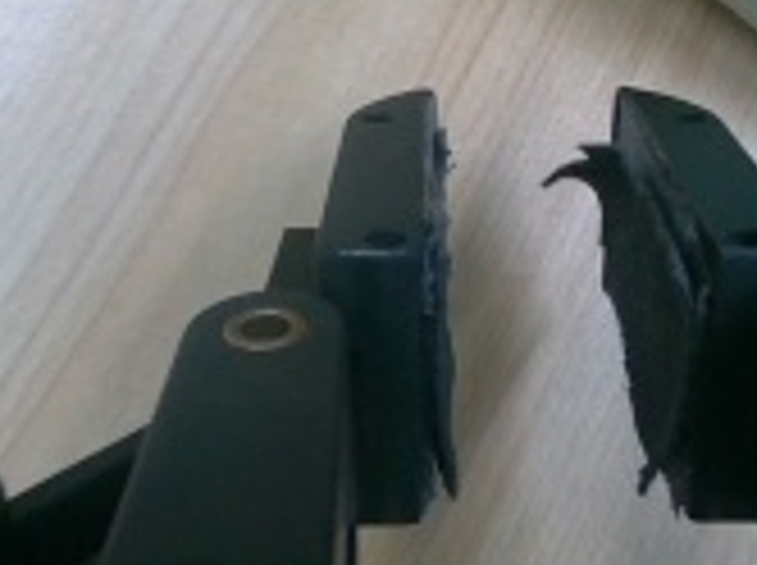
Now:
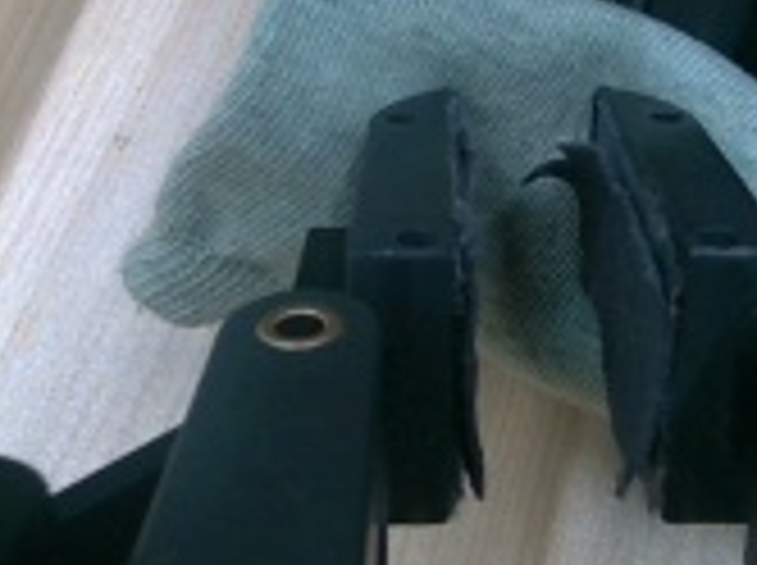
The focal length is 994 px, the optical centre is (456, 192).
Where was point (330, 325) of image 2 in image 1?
on the gripper
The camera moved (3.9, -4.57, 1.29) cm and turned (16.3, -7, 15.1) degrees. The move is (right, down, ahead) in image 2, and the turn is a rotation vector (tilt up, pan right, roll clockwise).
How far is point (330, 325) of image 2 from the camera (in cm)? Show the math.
Match in image 1: it moves with the camera, so can't triangulate
Depth by eye ≈ 7.3 cm
